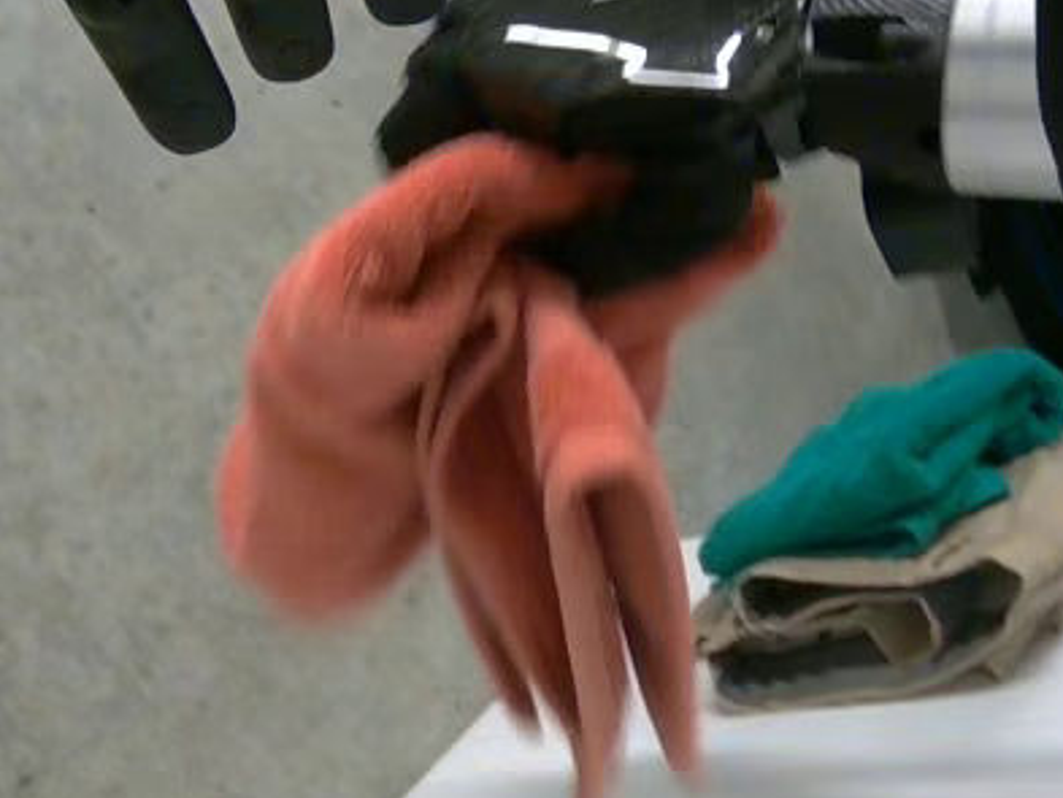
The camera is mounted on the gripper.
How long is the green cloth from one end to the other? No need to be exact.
approximately 21 cm

